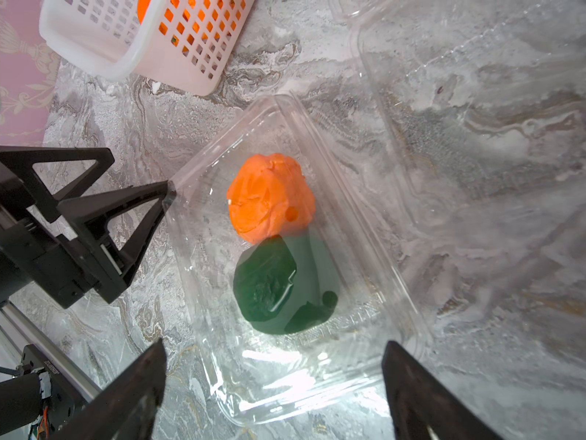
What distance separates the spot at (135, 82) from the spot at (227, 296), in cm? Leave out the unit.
34.0
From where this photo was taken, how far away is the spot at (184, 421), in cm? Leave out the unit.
24.3
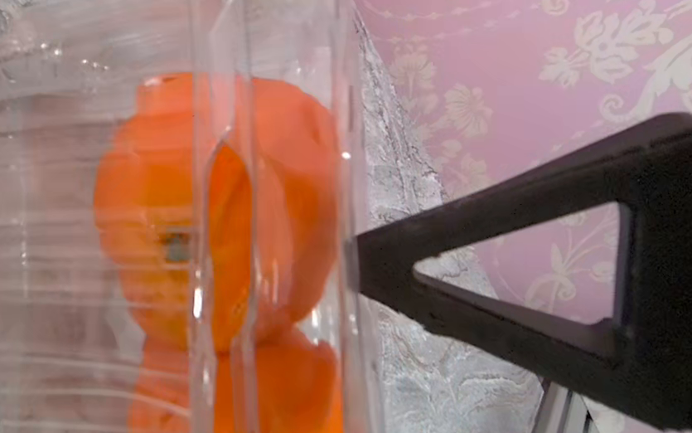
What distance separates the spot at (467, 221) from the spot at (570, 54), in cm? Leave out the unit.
45.6
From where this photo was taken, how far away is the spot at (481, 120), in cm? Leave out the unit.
59.5
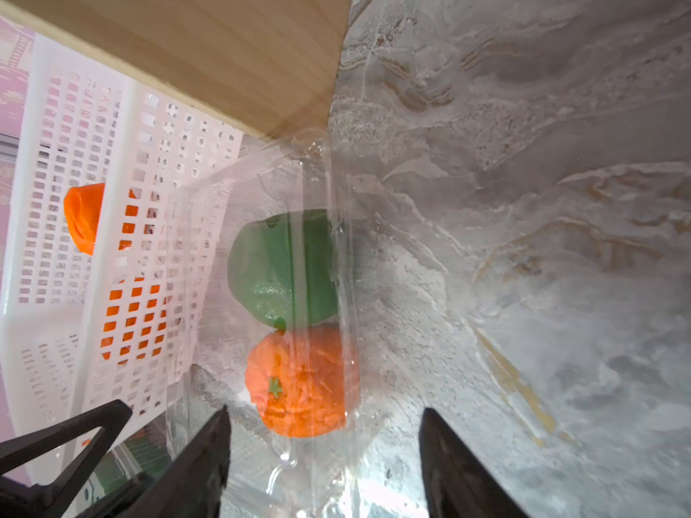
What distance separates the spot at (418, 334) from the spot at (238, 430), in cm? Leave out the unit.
17.8
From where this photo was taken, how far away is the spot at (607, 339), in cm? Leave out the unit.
13.3
